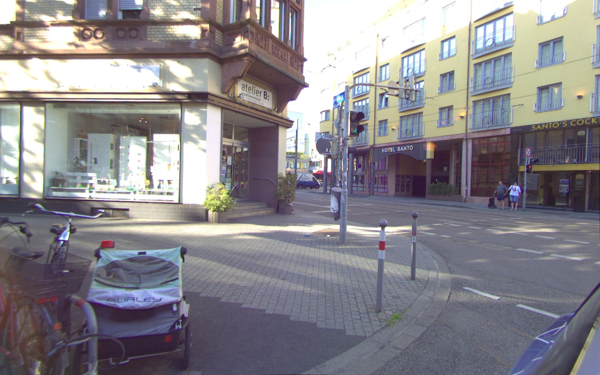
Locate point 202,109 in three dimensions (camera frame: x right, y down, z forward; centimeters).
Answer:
(-260, -198, 861)

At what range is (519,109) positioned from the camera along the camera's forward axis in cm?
2087

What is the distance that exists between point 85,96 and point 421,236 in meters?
10.0

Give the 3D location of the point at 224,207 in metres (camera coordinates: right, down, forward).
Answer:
(-1.99, 0.62, 8.61)

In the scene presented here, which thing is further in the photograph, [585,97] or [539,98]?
[539,98]

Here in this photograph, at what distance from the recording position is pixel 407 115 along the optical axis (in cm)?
2921

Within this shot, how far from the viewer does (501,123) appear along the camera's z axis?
71.2 ft

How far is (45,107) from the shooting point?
29.6 ft

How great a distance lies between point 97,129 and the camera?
36.3 ft

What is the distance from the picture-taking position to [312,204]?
1899 cm

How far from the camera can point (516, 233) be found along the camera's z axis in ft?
29.2

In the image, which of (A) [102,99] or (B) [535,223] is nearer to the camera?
(A) [102,99]

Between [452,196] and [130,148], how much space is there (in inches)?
930

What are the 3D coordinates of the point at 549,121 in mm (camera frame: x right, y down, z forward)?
(15752, -3737, 19279)

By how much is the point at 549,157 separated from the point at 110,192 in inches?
942

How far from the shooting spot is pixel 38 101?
29.5ft

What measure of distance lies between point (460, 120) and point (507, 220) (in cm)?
1417

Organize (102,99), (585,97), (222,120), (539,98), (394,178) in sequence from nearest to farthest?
(102,99) < (222,120) < (585,97) < (539,98) < (394,178)

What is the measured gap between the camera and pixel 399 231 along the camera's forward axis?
9.23 metres

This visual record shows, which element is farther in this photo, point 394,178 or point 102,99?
point 394,178

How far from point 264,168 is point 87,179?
5.70 metres

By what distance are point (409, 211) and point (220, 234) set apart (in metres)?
11.2

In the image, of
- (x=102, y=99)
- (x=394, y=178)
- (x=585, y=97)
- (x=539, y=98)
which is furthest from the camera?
(x=394, y=178)
